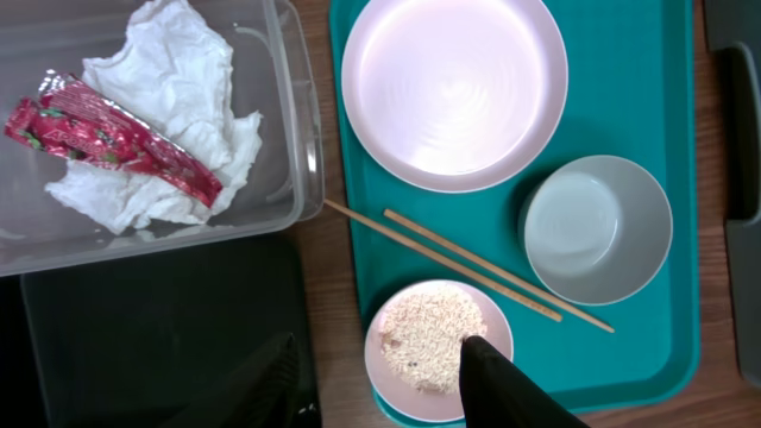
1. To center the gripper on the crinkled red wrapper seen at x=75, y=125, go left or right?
left
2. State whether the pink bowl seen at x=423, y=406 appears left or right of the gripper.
right
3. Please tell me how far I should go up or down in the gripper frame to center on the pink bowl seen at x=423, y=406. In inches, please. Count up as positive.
-8.7
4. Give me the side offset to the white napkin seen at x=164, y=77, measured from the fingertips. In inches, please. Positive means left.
+6.7
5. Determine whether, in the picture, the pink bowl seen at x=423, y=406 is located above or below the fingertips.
below
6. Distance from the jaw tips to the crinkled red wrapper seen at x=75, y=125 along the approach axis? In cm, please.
20.0
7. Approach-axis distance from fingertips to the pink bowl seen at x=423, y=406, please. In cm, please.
15.4
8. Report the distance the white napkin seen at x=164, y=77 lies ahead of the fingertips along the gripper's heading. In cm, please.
24.7
